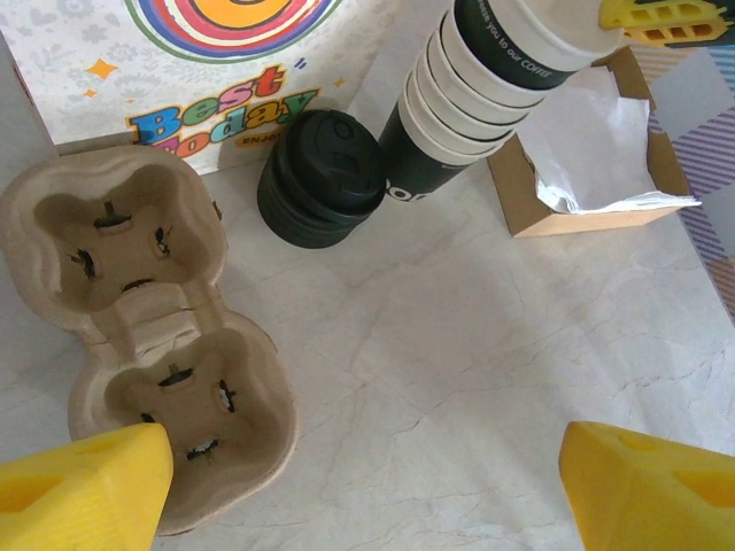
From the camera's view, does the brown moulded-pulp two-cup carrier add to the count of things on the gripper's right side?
no
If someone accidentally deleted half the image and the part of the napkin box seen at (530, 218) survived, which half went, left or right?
left
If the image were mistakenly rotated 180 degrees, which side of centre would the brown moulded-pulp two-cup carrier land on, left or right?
right
